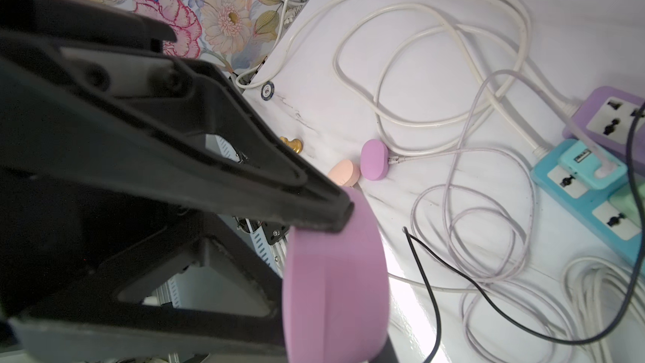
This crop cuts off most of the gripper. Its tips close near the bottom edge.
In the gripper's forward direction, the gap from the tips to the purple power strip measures 190 mm.
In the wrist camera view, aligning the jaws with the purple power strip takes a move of 246 mm right and 42 mm up.
